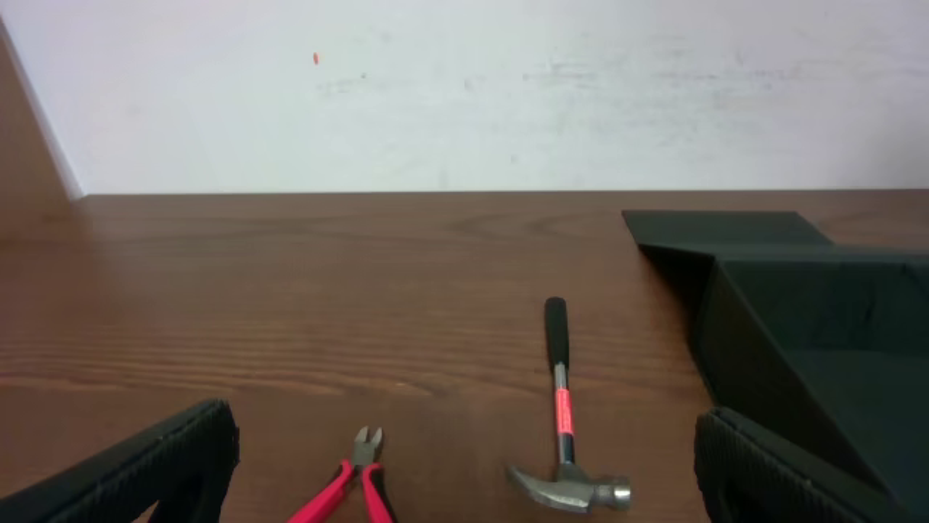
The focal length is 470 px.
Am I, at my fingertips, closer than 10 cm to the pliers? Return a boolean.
False

